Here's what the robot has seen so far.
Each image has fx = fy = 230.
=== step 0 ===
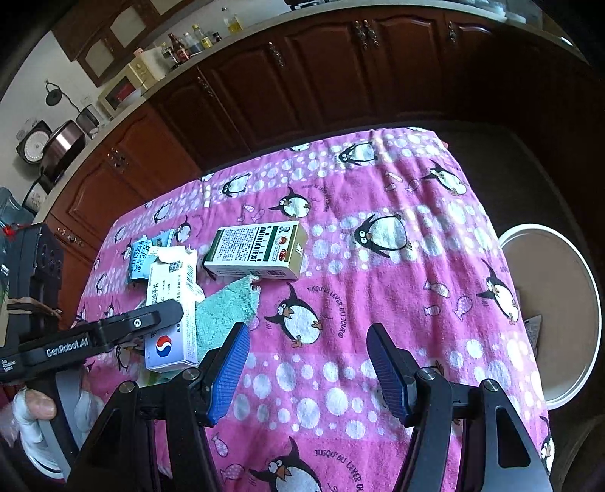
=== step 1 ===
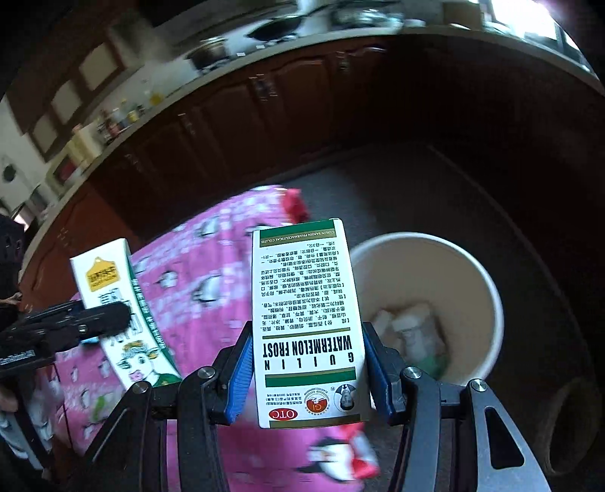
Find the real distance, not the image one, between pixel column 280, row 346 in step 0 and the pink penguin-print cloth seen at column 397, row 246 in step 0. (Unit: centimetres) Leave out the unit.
13.8

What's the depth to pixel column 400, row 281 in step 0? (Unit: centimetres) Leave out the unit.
18.5

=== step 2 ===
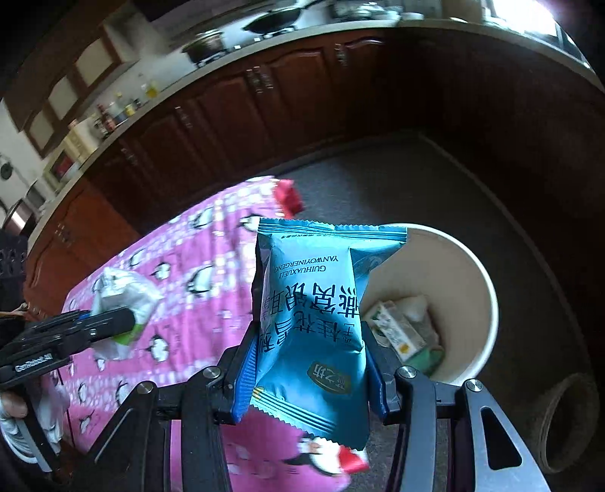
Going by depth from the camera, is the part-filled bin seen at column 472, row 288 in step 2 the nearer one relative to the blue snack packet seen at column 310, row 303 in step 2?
nope

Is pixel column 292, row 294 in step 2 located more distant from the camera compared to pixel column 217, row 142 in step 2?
nope

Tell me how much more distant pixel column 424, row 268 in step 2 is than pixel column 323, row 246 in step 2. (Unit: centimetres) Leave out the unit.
28.3

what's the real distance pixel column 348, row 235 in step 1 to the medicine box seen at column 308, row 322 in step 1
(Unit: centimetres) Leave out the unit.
93.9

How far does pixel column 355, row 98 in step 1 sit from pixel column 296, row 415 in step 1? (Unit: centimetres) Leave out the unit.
138.2

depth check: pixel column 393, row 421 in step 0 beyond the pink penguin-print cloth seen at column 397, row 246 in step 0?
nope

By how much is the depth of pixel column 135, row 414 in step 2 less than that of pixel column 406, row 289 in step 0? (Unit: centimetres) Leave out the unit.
13.0

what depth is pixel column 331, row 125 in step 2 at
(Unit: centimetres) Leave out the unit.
114.6

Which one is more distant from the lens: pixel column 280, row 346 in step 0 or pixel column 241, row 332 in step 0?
pixel column 280, row 346 in step 0

